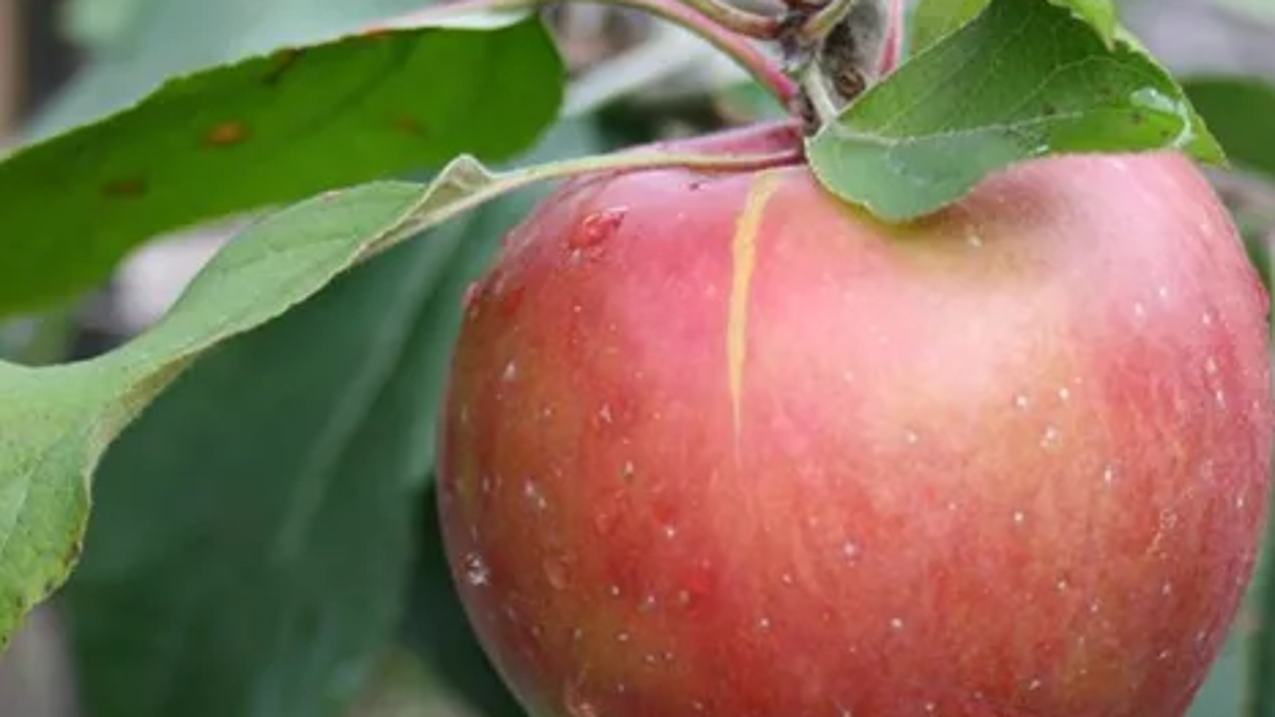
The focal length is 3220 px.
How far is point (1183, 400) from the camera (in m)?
0.304
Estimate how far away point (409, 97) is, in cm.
36.9
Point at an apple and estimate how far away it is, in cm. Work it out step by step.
Position in the image: (865, 499)
Edge pixels: (447, 532), (1268, 458)
Span in pixels = √((1268 - 447)² + (532 - 458)²) = 824 px
True span ≈ 7.7 cm
Depth = focal length · true span / span in pixels = 3220 · 7.7 / 824 = 30.1 cm
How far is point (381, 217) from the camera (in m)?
0.299
